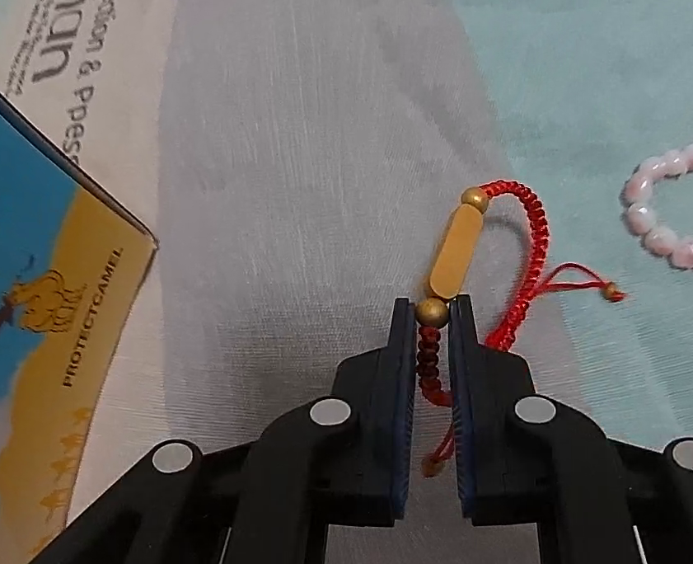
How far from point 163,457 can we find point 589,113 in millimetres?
199

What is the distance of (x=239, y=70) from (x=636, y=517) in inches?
8.77

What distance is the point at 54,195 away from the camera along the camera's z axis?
131 millimetres

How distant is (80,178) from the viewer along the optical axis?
14.0cm

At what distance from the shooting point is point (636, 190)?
169 mm

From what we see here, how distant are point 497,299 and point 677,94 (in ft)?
0.435

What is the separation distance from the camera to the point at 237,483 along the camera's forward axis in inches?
3.07

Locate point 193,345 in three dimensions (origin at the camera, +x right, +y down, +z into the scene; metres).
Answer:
(-0.057, 0.025, 0.181)

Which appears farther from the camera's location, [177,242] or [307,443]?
[177,242]

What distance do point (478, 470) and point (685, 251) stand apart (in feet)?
0.466

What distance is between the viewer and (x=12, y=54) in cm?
25.0

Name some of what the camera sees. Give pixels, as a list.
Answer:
- cord bracelet (501, 248)

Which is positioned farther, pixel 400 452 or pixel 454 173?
pixel 454 173

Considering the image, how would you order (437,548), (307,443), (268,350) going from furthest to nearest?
(268,350) > (437,548) > (307,443)

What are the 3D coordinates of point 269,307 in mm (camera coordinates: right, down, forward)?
(-28, 10, 182)

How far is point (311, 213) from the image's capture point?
0.625 feet

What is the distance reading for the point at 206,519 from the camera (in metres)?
0.074

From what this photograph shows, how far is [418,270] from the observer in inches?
7.04
